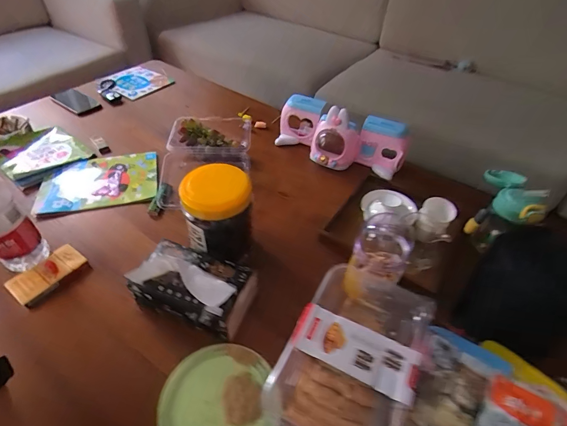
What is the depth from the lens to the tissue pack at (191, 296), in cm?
46.6
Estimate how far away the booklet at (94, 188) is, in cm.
65.6
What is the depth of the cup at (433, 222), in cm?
52.5
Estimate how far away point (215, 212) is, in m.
0.465
